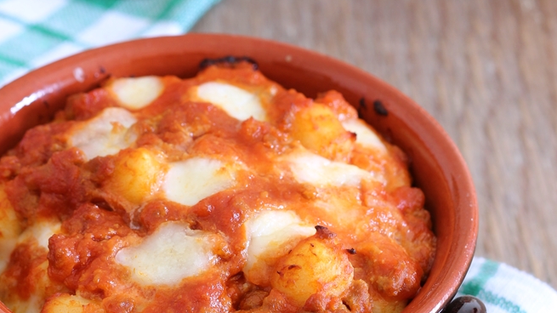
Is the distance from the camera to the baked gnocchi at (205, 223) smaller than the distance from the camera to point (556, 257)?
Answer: Yes
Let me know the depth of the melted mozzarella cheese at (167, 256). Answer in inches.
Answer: 16.7 in
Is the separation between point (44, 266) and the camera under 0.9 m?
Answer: Yes
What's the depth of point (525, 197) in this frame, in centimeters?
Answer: 55.5 cm
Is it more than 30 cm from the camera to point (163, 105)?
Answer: Yes
